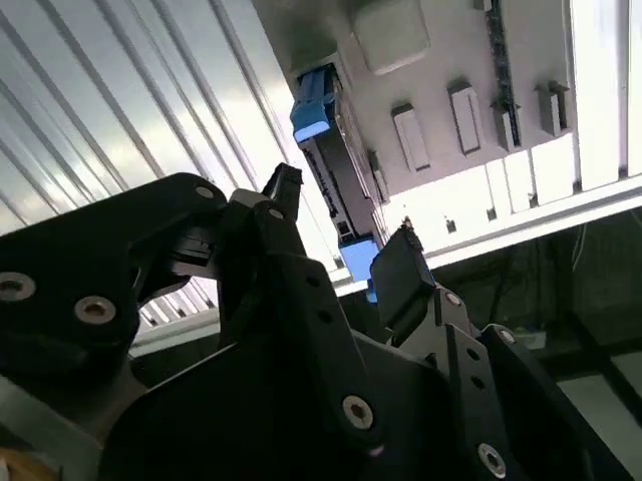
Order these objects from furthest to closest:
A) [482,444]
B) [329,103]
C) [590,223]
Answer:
[590,223] → [329,103] → [482,444]

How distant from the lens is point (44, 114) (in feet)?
1.131

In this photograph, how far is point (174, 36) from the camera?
1.014 ft

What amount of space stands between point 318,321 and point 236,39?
29.6 centimetres

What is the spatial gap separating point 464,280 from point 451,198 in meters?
1.151

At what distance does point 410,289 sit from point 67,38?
0.341 meters

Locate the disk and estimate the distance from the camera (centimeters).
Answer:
(336,170), 20.1 centimeters

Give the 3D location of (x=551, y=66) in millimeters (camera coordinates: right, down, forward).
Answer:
(182, -135, 308)

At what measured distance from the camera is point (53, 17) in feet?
0.996

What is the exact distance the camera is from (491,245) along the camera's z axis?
40.7 centimetres

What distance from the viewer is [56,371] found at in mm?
57

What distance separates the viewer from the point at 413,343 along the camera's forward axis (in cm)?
10.9

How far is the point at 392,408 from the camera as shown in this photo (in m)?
0.074

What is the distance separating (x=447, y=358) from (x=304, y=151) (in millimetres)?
134

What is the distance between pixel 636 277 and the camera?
1.448 metres

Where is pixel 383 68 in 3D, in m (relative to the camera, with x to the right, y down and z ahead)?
(0.030, -0.079, 0.184)

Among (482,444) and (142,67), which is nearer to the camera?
(482,444)

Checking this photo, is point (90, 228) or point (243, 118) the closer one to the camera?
point (90, 228)
